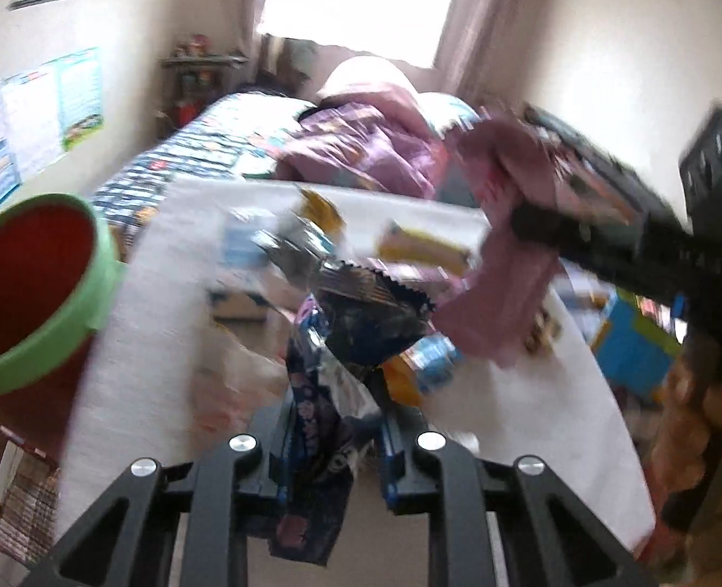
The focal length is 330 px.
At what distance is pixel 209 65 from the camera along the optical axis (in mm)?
2083

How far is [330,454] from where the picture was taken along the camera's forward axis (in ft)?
0.310

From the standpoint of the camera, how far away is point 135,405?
18.1 centimetres

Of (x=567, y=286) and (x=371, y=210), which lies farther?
(x=567, y=286)

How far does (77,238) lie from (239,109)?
1787 mm

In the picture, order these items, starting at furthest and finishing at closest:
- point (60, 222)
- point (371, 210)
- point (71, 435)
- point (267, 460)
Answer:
1. point (371, 210)
2. point (60, 222)
3. point (71, 435)
4. point (267, 460)

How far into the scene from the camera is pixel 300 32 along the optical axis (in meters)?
2.102

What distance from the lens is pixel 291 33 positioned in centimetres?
210.2

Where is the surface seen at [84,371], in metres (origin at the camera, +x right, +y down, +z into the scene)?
(-0.207, 0.059, 0.180)

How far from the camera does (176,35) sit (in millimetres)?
1846

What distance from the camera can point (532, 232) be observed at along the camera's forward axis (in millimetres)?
138

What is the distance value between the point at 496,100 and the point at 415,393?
10.043 feet

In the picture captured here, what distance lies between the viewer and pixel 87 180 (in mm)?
1467

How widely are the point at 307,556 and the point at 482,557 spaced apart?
7.0 centimetres

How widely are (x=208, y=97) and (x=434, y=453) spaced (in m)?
3.091

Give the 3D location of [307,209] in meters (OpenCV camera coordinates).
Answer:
(-0.060, -0.095, 0.361)

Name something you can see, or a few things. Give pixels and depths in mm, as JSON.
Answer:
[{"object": "dark blue crumpled wrapper", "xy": [312, 422], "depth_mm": 93}, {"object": "white-clothed table", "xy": [153, 336], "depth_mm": 223}]

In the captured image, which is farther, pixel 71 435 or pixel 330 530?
pixel 71 435
